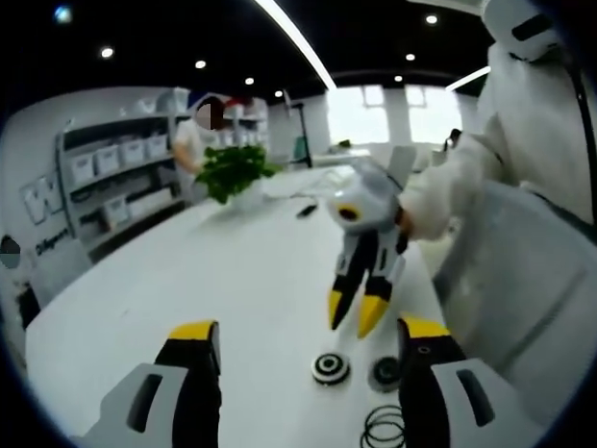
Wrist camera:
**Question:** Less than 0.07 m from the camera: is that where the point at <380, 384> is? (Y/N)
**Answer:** N.

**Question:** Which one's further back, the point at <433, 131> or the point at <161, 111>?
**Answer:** The point at <433, 131>.

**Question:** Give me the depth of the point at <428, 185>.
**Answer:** About 0.26 m.

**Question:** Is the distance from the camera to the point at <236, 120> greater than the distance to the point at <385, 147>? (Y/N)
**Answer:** N.

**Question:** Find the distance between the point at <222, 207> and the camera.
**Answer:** About 1.03 m.

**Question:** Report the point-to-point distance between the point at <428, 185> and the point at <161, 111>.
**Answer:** About 2.91 m.

